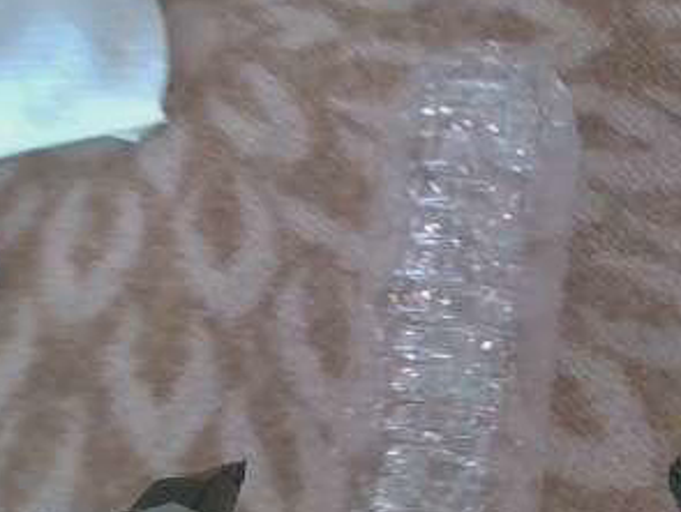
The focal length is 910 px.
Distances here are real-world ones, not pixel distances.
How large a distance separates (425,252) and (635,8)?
126mm

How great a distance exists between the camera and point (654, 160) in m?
0.299

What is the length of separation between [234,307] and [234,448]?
1.90 inches

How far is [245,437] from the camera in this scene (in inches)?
11.74

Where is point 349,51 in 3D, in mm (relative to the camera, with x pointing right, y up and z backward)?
(4, 76, -339)

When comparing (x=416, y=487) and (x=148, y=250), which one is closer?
(x=416, y=487)

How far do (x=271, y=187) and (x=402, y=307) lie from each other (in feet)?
0.263

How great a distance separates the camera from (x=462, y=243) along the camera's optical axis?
0.906ft

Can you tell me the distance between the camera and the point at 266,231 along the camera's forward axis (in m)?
0.322

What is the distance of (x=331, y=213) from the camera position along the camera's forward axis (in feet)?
1.046

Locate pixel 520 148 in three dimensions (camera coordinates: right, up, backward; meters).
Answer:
(0.057, 0.034, -0.281)

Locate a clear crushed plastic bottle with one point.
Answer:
(460,303)

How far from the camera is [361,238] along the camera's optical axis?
12.34 inches

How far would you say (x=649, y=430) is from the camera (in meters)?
0.270

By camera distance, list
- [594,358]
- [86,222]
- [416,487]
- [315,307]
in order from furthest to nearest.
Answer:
[86,222] → [315,307] → [594,358] → [416,487]

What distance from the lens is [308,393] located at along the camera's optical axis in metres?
0.298

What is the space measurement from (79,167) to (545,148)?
0.573 ft

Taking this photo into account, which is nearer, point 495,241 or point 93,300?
point 495,241
